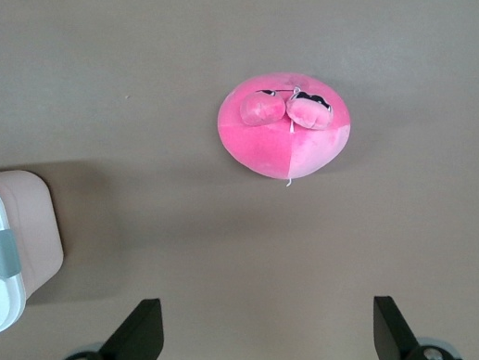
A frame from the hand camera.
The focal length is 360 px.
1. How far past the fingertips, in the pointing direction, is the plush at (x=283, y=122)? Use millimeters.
287 mm
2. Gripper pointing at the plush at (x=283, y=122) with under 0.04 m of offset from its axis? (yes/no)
No
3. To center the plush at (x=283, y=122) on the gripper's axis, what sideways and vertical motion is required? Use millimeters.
2 mm to the right; 88 mm up
